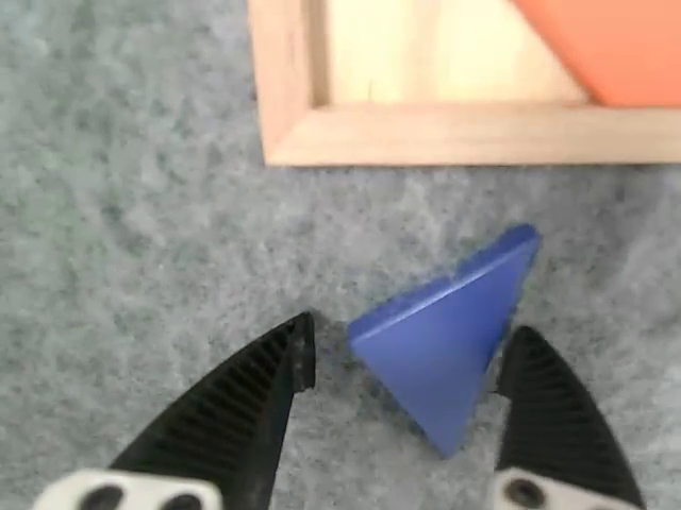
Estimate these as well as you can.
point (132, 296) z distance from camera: 12.2 centimetres
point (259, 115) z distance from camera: 9.6 centimetres
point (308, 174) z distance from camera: 11.0 centimetres
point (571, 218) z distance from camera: 11.8 centimetres
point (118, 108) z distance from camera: 10.2 centimetres
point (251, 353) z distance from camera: 10.7 centimetres
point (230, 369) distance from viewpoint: 10.2 centimetres
